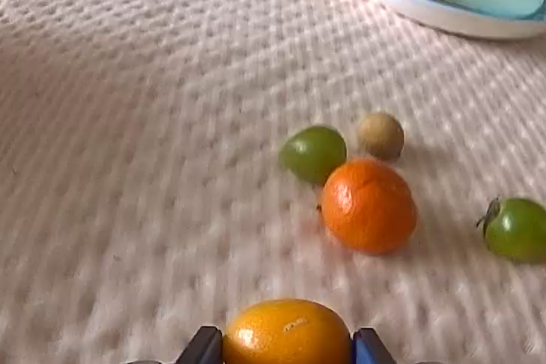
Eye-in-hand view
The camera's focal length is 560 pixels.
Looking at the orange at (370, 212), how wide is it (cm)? 4.0
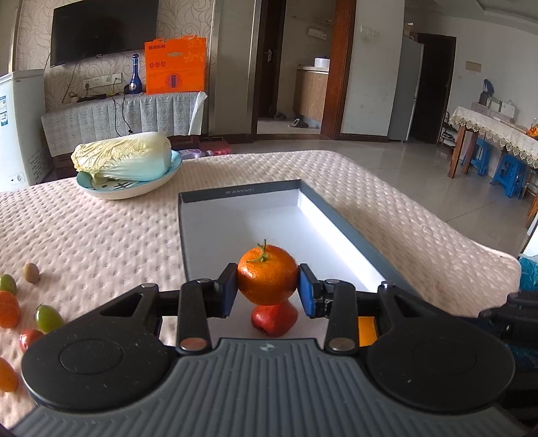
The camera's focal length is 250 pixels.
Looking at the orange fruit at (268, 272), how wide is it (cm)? 3.5
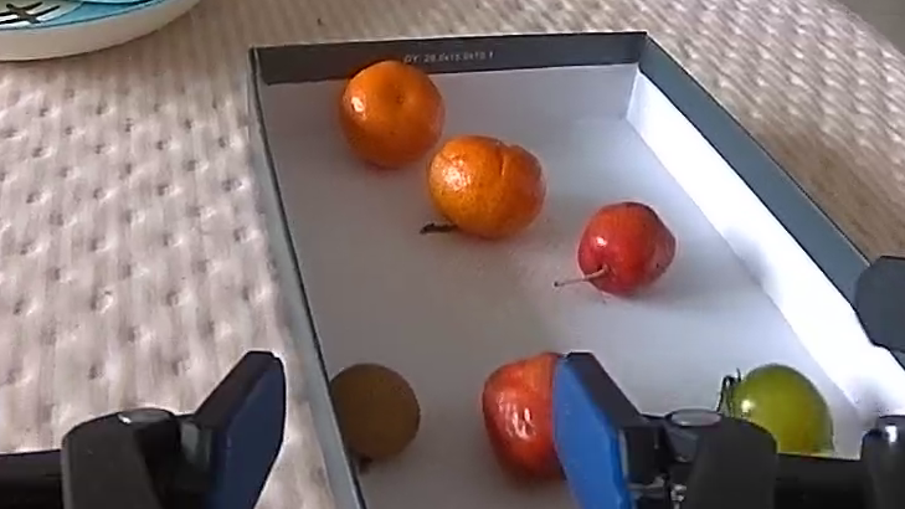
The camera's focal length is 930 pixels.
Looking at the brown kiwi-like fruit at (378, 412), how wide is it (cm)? 2.2
